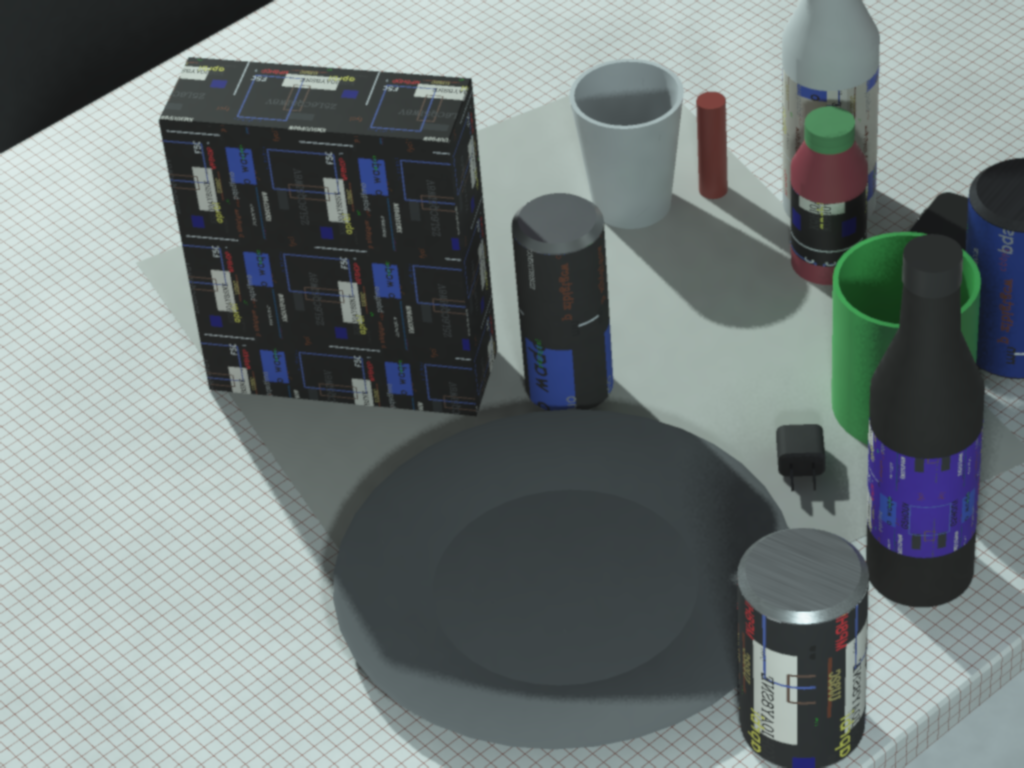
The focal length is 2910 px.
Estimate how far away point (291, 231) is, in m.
1.664
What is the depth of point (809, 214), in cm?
176.9
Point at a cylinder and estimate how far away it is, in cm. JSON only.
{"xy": [712, 144], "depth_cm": 183.9}
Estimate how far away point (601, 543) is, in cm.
164.8
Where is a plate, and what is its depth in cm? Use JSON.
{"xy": [553, 578], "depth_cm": 163.1}
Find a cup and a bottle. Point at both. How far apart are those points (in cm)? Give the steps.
Cup: pixel (628, 138), depth ≈ 179.2 cm
Bottle: pixel (827, 194), depth ≈ 175.3 cm
Gap in the image plane ≈ 12.4 cm
Depth gap = 179.2 - 175.3 = 3.9 cm
Straight-line distance = sqrt(gap in the image plane^2 + depth gap^2) = sqrt(12.4^2 + 3.9^2) = 13.0 cm
